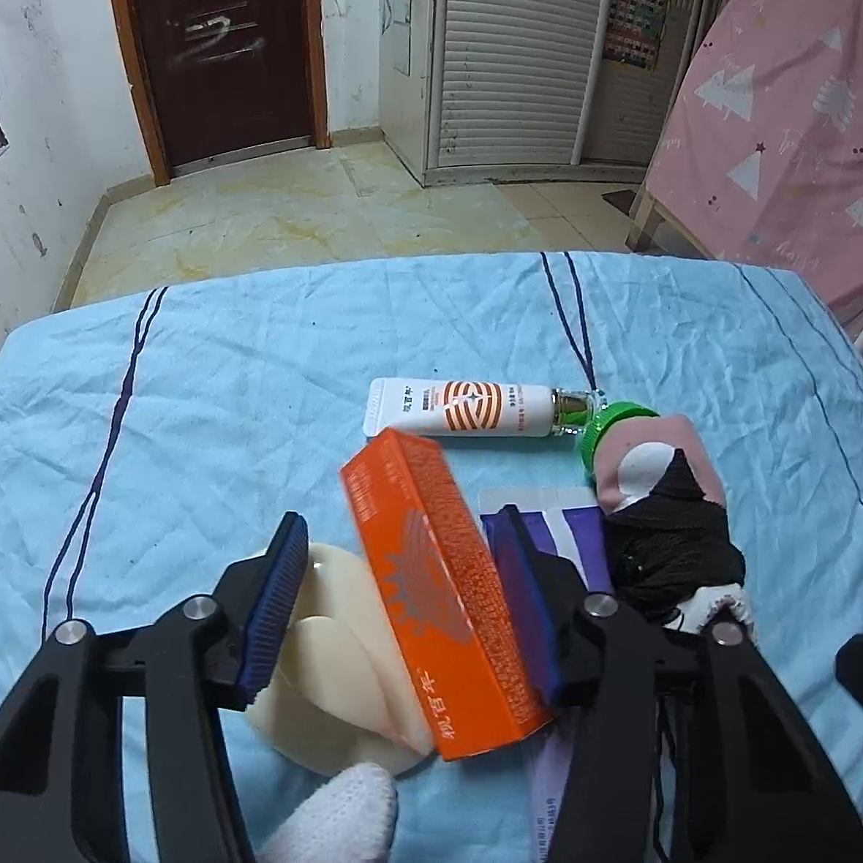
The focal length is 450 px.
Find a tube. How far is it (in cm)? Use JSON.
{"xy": [461, 409], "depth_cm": 15.9}
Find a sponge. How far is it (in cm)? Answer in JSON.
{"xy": [336, 652], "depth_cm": 9.4}
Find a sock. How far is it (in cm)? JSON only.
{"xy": [667, 505], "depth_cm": 11.2}
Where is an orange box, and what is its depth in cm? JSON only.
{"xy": [443, 592], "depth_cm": 9.9}
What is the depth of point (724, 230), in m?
1.067
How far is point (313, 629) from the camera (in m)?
0.097
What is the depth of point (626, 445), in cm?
12.9
